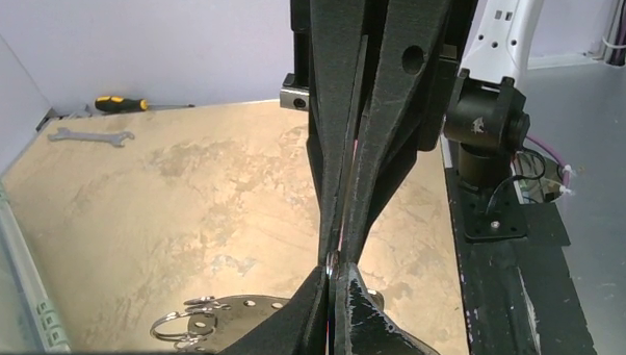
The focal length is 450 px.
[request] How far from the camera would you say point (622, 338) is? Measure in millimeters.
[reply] ~374 mm
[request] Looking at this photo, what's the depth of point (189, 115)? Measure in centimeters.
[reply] ~81.5 cm
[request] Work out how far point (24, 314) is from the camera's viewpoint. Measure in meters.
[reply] ~0.394 m
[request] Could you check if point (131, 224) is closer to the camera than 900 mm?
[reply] Yes
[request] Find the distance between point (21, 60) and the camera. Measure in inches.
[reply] ~34.7 in
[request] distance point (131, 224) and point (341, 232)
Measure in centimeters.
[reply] ~54.6 cm
